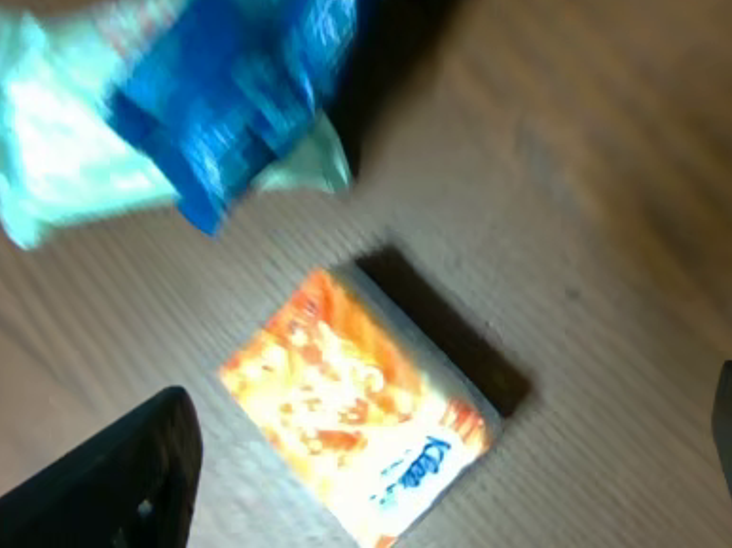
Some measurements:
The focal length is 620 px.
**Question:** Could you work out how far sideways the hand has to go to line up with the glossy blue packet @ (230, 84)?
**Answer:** 5 cm left

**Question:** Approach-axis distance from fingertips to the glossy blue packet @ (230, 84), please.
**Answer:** approx. 9 cm

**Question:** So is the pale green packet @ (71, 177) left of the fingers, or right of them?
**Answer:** left

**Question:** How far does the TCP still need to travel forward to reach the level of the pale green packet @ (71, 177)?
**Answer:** approx. 11 cm

